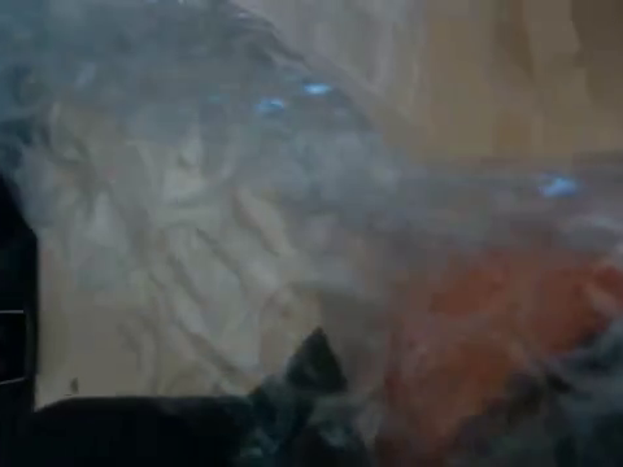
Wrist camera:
Prompt: Depth check: which is nearer the camera, the surface at (35, 20) or the surface at (3, 372)? Tell me briefly.
Response: The surface at (3, 372), by the look of it.

Prompt: Say how far the surface at (170, 299) is from the surface at (135, 391). Roughly is fine. Tell me briefly.
Response: Roughly 6 cm.

Prompt: How far away from the viewer does the surface at (173, 322) sit? Roughly is fine. Answer in a sentence.
Response: That's 29 cm.

Prompt: For this image, determine the depth of the surface at (170, 299). Roughly is fine. Tell me briefly.
Response: Looks like 29 cm.

